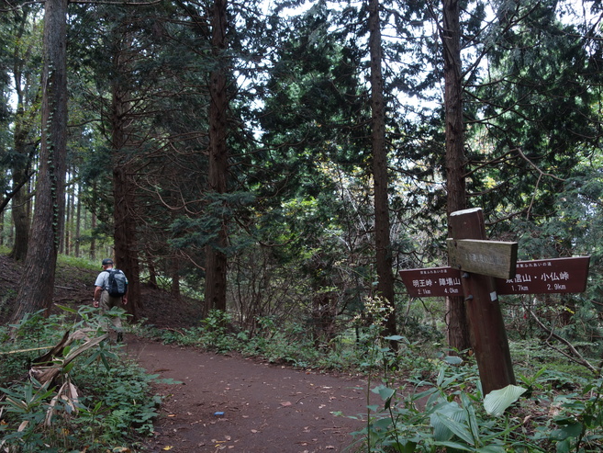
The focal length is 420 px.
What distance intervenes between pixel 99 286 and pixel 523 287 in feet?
24.4

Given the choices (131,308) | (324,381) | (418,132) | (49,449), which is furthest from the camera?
(131,308)

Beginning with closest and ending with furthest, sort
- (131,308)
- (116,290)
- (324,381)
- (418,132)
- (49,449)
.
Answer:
(49,449) → (324,381) → (116,290) → (418,132) → (131,308)

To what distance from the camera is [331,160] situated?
36.9 ft

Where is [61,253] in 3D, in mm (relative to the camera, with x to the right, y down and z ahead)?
(-13438, 1491, 24005)

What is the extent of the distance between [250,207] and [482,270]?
8950 millimetres

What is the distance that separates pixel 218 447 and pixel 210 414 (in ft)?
2.98

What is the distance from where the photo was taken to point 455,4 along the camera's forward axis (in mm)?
7803

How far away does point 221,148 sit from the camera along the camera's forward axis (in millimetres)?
10842

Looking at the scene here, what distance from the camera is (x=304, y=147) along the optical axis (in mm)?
11502

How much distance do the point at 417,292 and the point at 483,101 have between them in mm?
5820

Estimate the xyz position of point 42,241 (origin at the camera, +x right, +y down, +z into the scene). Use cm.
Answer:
(-438, 25, 727)

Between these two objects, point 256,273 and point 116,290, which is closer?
point 116,290

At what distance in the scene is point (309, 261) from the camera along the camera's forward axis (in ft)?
40.6

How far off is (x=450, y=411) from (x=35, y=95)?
58.5ft

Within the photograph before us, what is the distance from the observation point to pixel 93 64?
405 inches

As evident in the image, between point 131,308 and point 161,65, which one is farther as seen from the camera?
point 131,308

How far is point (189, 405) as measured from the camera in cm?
514

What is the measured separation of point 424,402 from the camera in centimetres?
448

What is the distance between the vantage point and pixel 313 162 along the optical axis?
11.3 meters

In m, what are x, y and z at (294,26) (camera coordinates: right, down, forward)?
(-0.18, -5.09, 10.74)

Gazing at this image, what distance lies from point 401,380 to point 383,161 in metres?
5.69

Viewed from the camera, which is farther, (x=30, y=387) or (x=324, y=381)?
(x=324, y=381)
